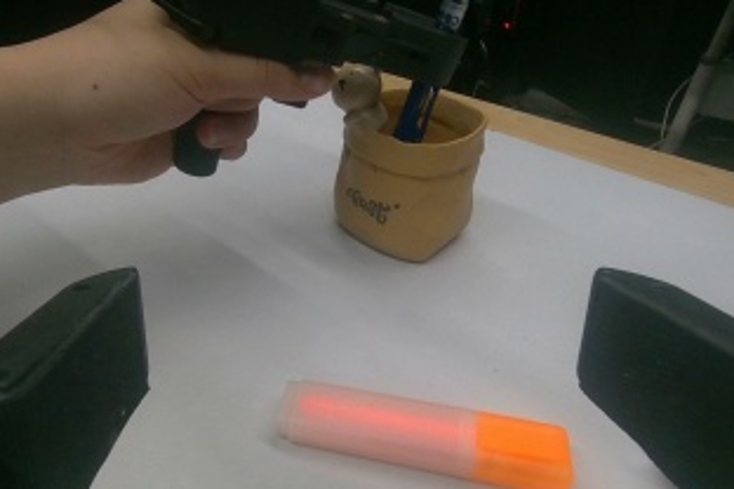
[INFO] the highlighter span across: 27 millimeters.
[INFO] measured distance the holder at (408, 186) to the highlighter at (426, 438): 130 millimeters.
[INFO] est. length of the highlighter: 112 millimeters.
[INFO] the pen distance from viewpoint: 263 millimeters.
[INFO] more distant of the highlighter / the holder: The holder.
